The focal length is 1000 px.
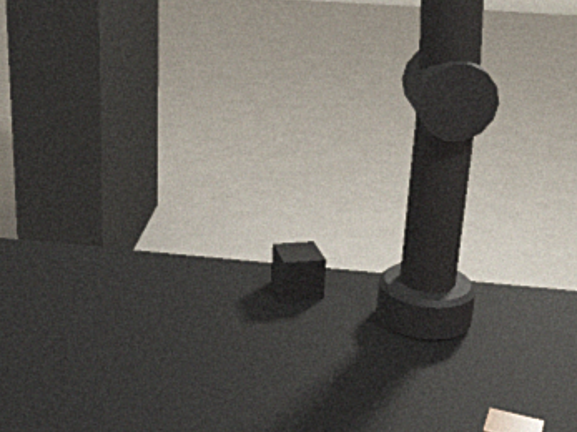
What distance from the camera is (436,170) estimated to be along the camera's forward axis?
0.731 m

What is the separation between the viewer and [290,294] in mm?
815

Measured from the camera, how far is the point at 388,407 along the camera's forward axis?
2.263 ft

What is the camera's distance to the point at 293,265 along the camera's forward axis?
2.640 feet

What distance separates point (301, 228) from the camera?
7.909 feet

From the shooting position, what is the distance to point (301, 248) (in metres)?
0.827

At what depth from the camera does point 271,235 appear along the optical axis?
236.6cm

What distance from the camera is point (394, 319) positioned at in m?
0.774

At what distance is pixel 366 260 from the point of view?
227.3cm
